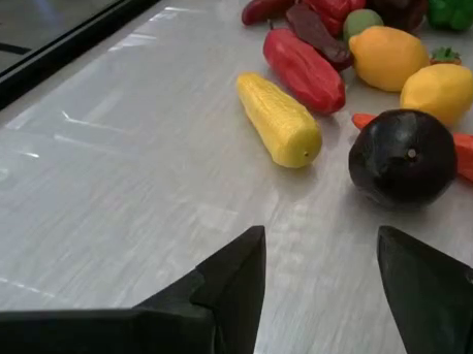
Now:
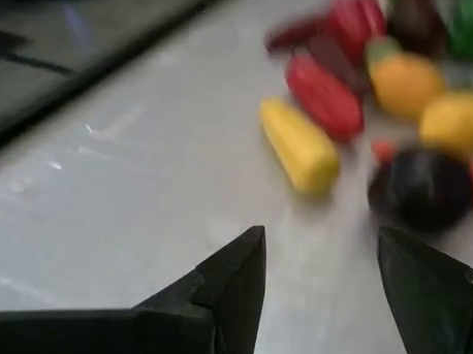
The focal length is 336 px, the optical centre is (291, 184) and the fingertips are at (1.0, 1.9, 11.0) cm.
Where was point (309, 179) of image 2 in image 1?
[290, 153]
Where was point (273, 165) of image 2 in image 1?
[253, 142]
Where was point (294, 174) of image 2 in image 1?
[275, 150]
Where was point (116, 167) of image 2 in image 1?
[95, 155]
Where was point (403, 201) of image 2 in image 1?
[384, 172]
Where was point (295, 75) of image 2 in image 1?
[274, 49]
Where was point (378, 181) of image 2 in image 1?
[359, 152]
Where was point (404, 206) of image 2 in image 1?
[385, 178]
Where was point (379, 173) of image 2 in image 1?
[360, 145]
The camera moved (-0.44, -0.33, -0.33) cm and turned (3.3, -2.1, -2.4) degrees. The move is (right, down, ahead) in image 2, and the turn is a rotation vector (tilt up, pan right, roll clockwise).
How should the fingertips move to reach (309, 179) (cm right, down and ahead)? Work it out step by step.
Same point in image 1: (290, 153)
Lens distortion: small
Without the rotation = (290, 153) rotated by (-3.3, 2.1, 2.4) degrees = (303, 173)
Parallax in x = 303 - 309 = -6 px, too small to triangulate
Depth by eye ≈ 25.4 cm
Right of the camera = (x - centre x) × depth / focal length = (309 - 291) × 25.4 / 336 = 1.4 cm
Down from the camera = (y - centre y) × depth / focal length = (179 - 184) × 25.4 / 336 = -0.4 cm
Offset = (right, down, depth) - fingertips = (1.4, -0.4, 25.4) - (1.0, 1.9, 11.0) = (0.4, -2.3, 14.4) cm
Between the fingers? no
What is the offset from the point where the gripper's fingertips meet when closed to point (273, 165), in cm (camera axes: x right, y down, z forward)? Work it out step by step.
Same point in image 1: (253, 142)
Lens distortion: small
Without the rotation = (253, 142) rotated by (-3.3, 2.1, 2.4) degrees = (267, 160)
Parallax in x = 267 - 273 = -6 px, too small to triangulate
Depth by eye ≈ 29.5 cm
Right of the camera = (x - centre x) × depth / focal length = (273 - 291) × 29.5 / 336 = -1.6 cm
Down from the camera = (y - centre y) × depth / focal length = (165 - 184) × 29.5 / 336 = -1.7 cm
Offset = (right, down, depth) - fingertips = (-1.6, -1.7, 29.5) - (1.0, 1.9, 11.0) = (-2.6, -3.6, 18.5) cm
Between the fingers? no
